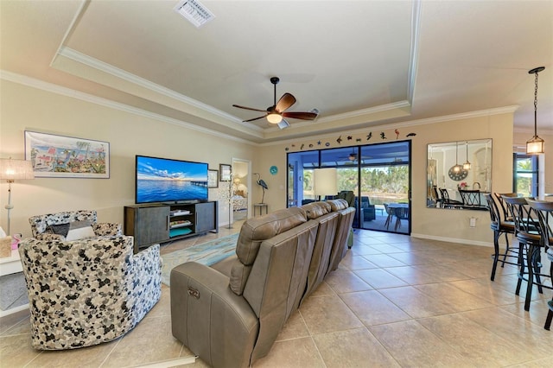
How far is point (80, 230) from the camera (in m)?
2.668
